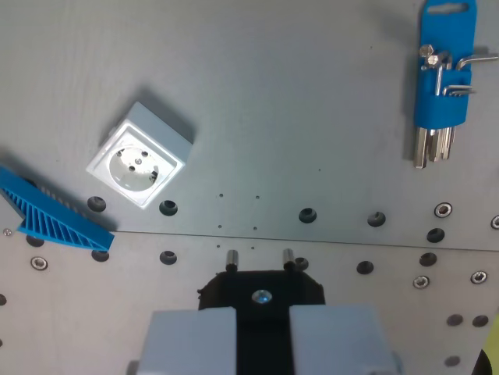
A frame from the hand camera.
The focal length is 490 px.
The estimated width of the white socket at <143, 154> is 5.9 cm.
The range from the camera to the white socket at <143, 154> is 41.0 cm.
